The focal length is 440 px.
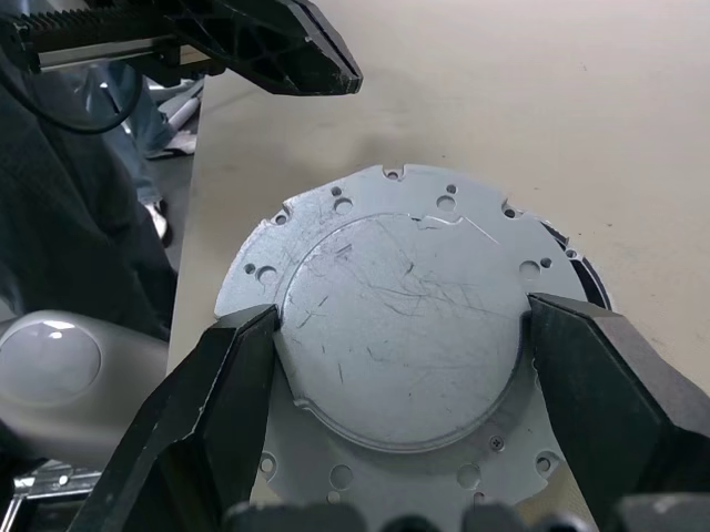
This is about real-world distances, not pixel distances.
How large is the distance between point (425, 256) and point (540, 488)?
5.3 cm

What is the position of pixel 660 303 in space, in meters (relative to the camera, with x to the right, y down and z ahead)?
(0.096, 0.012, 0.134)

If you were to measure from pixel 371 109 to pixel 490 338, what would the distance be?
0.179 metres

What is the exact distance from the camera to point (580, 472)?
78 mm

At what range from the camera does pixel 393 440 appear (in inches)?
3.39

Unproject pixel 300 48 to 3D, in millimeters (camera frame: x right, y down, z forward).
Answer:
(-14, -62, 125)

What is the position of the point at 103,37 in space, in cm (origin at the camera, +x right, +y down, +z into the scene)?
(-7.7, -7.1, 13.6)

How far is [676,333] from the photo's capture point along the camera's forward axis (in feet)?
0.418

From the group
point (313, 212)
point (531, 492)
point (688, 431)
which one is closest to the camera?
point (688, 431)

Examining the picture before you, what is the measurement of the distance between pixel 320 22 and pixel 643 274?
129 mm

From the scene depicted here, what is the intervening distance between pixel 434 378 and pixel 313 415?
0.027m

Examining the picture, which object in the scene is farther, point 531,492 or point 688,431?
point 531,492

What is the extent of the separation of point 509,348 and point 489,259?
0.068 feet

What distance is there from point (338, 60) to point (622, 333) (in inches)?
4.04

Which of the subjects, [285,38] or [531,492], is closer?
[531,492]

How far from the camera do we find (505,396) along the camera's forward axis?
9.0 cm

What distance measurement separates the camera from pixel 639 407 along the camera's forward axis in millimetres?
62

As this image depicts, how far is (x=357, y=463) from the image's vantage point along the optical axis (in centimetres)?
8.8

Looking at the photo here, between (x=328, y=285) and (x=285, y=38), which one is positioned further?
(x=285, y=38)

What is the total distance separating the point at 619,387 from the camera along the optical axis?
0.066 m

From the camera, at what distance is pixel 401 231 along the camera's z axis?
10.5 centimetres

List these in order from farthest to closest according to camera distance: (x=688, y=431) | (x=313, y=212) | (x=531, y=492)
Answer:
(x=313, y=212) → (x=531, y=492) → (x=688, y=431)

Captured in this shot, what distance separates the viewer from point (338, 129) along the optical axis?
23.5 centimetres
